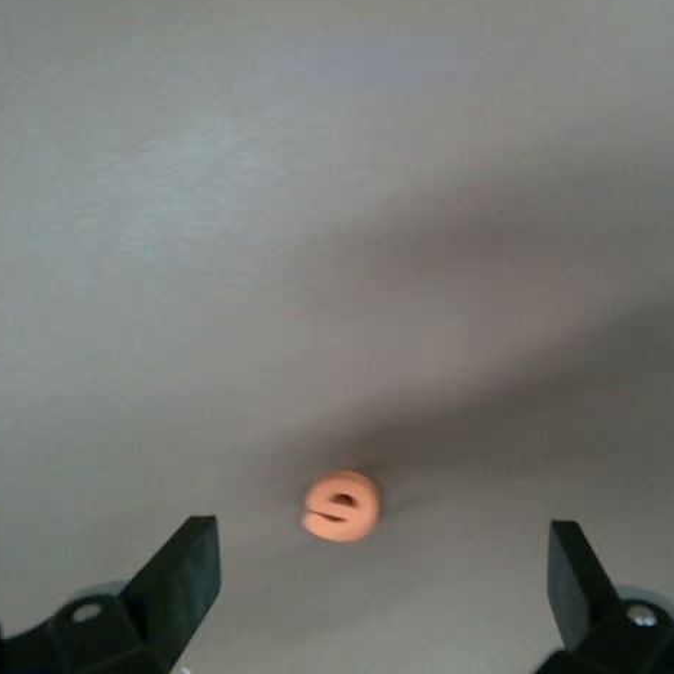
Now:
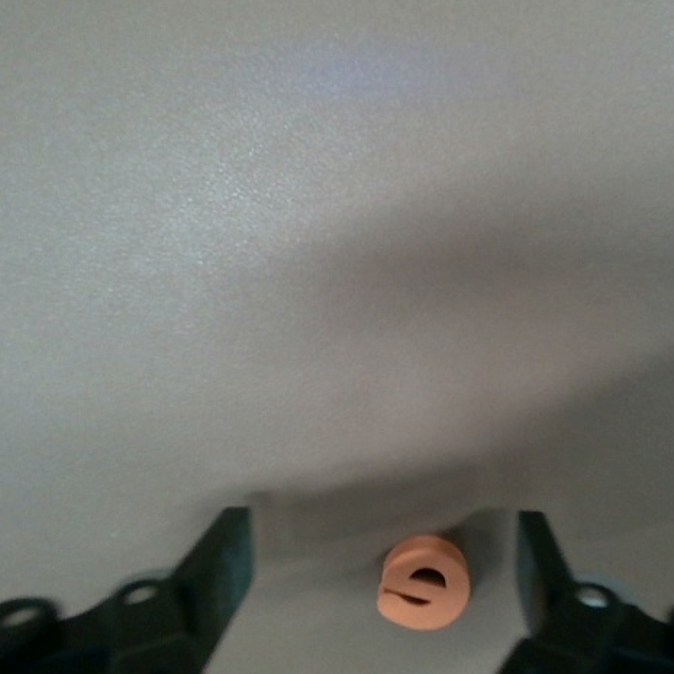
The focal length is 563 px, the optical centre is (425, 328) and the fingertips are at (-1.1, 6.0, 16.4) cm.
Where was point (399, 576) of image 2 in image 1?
[321, 500]
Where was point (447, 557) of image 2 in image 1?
[362, 487]
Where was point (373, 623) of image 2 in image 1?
[303, 538]
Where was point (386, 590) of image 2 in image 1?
[309, 511]
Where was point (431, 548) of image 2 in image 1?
[345, 479]
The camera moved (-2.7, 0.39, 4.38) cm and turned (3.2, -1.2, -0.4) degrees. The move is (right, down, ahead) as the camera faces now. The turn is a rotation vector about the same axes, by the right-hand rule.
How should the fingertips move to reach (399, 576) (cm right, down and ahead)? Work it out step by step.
Same point in image 1: (321, 500)
Lens distortion: small
Corrected for the turn = (321, 500) rotated by (-3.2, 1.2, 0.4) degrees = (330, 534)
Shift in x = 330 - 399 = -69 px
Pixels from centre = 330 - 425 = -95 px
Depth = (focal length * move right - pixels from centre * move ahead) / shift = (563 * (-2.7) - (-95) * 4.38) / (-69) = (-1520.1 - (-416.1)) / (-69) = -1104 / (-69) = 16.0 cm
Right of the camera = (x - centre x) * depth / focal length = (399 - 425) * 16.0 / 563 = -0.7 cm
Down from the camera = (y - centre y) * depth / focal length = (576 - 328) * 16.0 / 563 = 7.0 cm
From the fingertips = (right, down, depth) - fingertips = (-0.7, 7.0, 16.0) - (-1.1, 6.0, 16.4) = (0.4, 1.0, -0.4) cm
Between the fingers? maybe
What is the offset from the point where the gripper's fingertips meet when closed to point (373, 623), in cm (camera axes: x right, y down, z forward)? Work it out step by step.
Same point in image 1: (303, 538)
Lens distortion: small
Corrected for the turn = (303, 538) rotated by (-3.2, 1.2, 0.4) degrees = (311, 573)
Shift in x = 311 - 373 = -62 px
Pixels from centre = 311 - 425 = -114 px
Depth = (focal length * move right - pixels from centre * move ahead) / shift = (563 * (-2.7) - (-114) * 4.38) / (-62) = (-1520.1 - (-499.32)) / (-62) = -1020.78 / (-62) = 16.5 cm
Right of the camera = (x - centre x) * depth / focal length = (373 - 425) * 16.5 / 563 = -1.5 cm
Down from the camera = (y - centre y) * depth / focal length = (623 - 328) * 16.5 / 563 = 8.6 cm
From the fingertips = (right, down, depth) - fingertips = (-1.5, 8.6, 16.5) - (-1.1, 6.0, 16.4) = (-0.4, 2.6, 0.1) cm
Between the fingers? no
